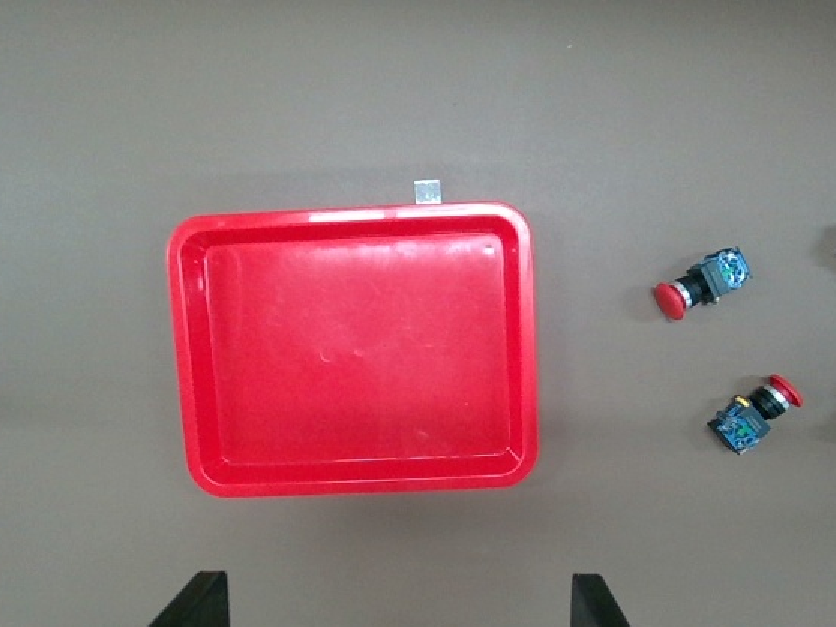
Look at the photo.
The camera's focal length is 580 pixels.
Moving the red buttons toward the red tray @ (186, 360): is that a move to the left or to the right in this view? left
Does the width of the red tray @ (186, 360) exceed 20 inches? No.
